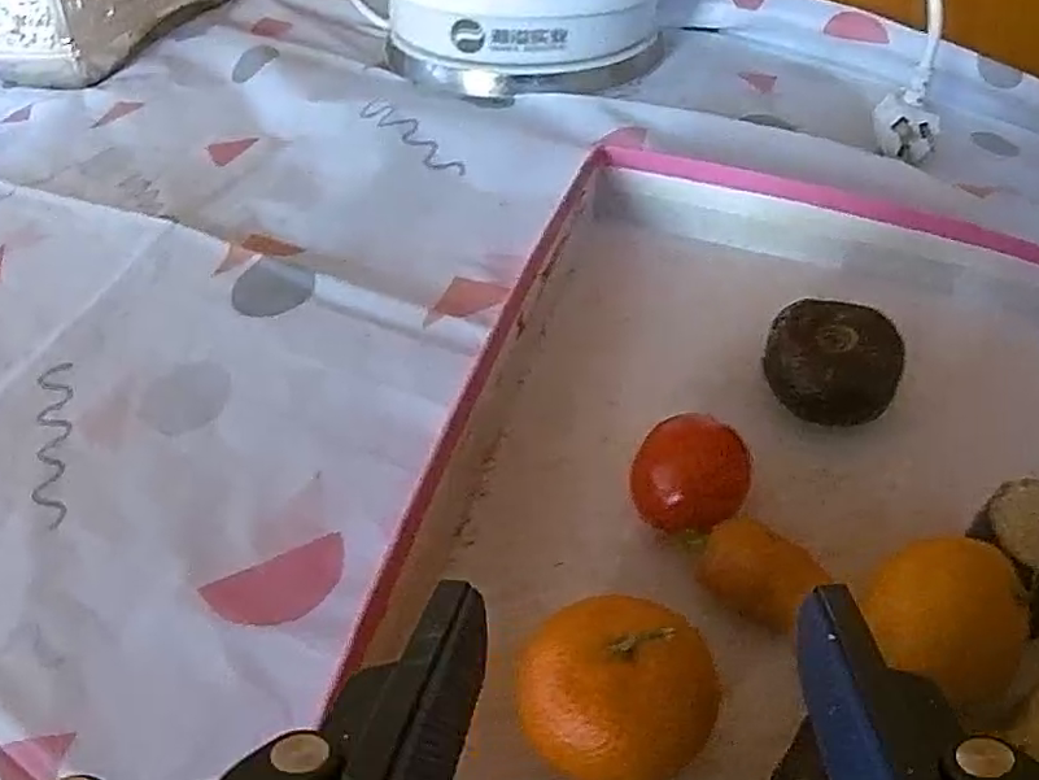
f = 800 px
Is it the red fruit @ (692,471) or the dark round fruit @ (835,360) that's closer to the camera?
the red fruit

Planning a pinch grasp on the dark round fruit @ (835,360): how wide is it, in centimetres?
roughly 4.1 centimetres

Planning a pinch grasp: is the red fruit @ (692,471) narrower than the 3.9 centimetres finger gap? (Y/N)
Y

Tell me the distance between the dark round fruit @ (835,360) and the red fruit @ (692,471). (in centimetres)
roughly 6.0 centimetres

